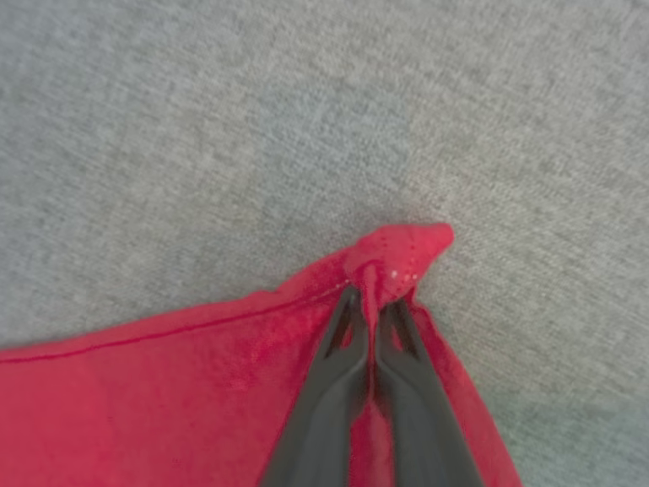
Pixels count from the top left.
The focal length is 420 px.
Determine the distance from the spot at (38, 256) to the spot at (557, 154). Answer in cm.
about 12.2 centimeters
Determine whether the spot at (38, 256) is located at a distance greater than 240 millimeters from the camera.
no
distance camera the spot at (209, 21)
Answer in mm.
about 92 millimeters
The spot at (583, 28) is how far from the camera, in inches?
about 3.4 inches
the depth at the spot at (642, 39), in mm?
about 85 millimeters
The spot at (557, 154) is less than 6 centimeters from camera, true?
no
